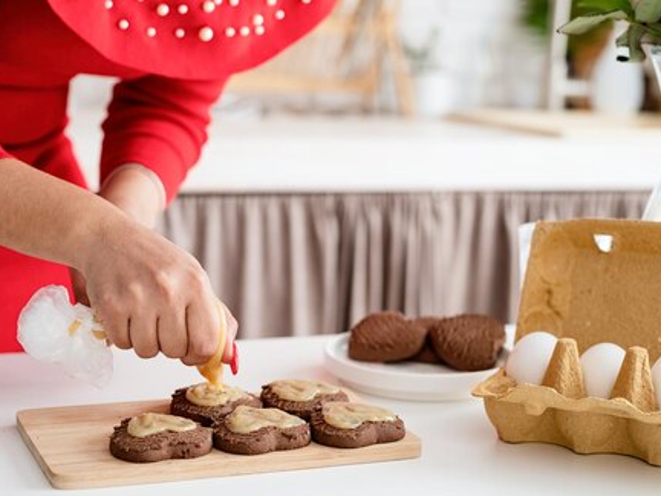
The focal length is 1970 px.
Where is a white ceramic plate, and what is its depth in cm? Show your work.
Location: (406, 374)
Edge pixels: (326, 369), (494, 372)
Size in the image = √((494 - 326)² + (372 - 369)²) = 168 px
Actual size ≈ 15.5 cm
Distance from the camera = focal length × actual size / size in the image = 1970 × 15.5 / 168 = 181.8 cm
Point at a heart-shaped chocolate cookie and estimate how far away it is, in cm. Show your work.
Location: (386, 337)
Edge pixels: (349, 342), (426, 332)
Size in the image = √((426 - 349)² + (342 - 332)²) = 78 px
Actual size ≈ 7.4 cm
Distance from the camera = focal length × actual size / size in the image = 1970 × 7.4 / 78 = 186.9 cm
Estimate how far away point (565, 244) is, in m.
1.817
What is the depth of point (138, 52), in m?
1.898
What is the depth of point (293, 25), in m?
1.958
